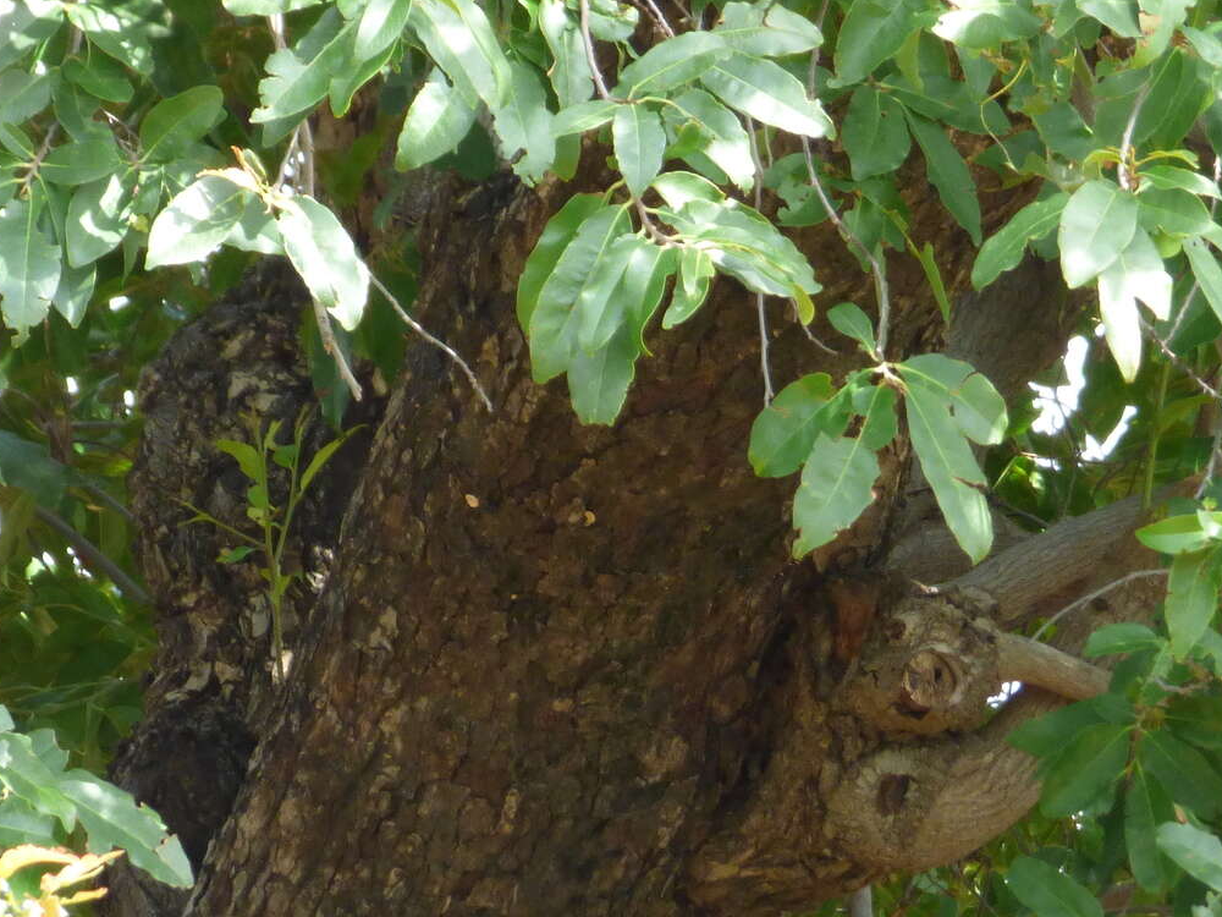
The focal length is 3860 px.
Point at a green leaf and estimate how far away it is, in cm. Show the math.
Location: (956, 441)
Endpoints: (937, 353), (975, 559)
Size in the image = sqrt((975 - 937)^2 + (559 - 353)^2) = 209 px
Real size ≈ 8.8 cm
Depth = focal length * real size / size in the image = 3860 * 8.8 / 209 = 162.5 cm
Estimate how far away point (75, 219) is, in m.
1.76
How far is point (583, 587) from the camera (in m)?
2.02
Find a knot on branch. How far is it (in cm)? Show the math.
Location: (895, 746)
Endpoints: (705, 901), (1025, 636)
Size in the image = sqrt((1025 - 705)^2 + (901 - 636)^2) = 415 px
Real size ≈ 22.6 cm
Depth = focal length * real size / size in the image = 3860 * 22.6 / 415 = 210.2 cm
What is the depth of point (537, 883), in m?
2.09
